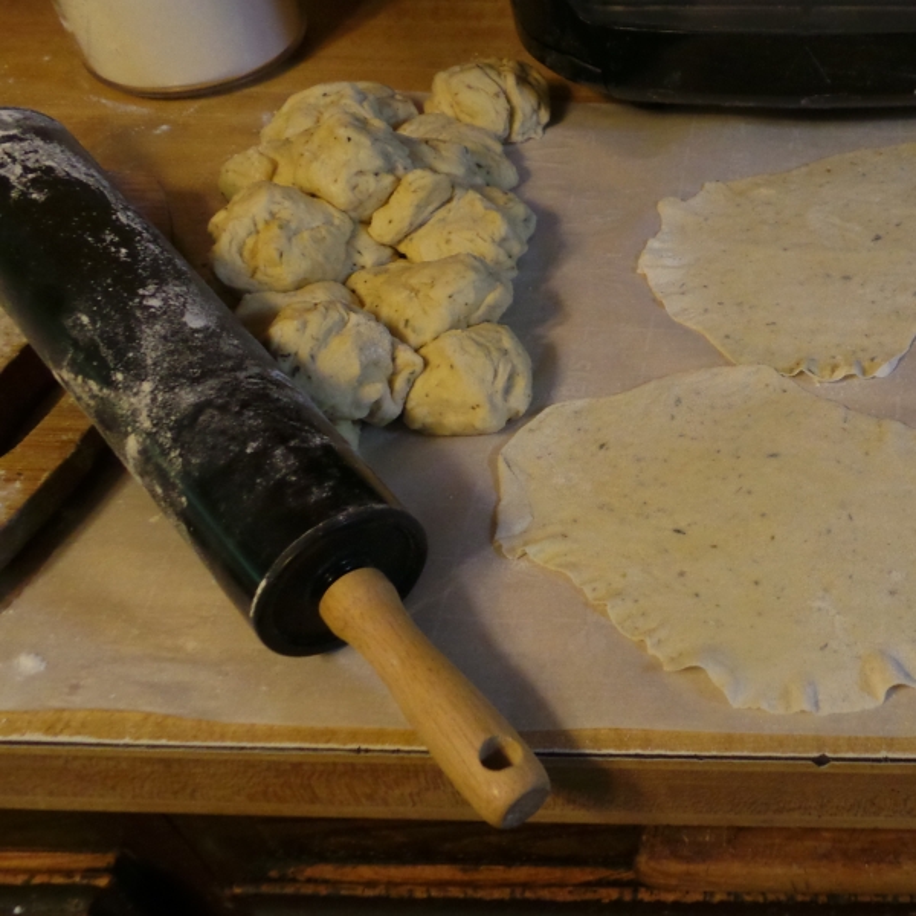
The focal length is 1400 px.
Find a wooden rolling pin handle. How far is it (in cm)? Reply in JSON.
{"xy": [438, 699], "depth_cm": 46.7}
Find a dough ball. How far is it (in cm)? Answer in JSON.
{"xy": [432, 296], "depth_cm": 61.5}
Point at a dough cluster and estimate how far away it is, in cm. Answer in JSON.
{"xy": [390, 248], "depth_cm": 66.6}
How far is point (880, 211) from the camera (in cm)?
67.5
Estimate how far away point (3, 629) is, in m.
0.56
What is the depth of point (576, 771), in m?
0.51
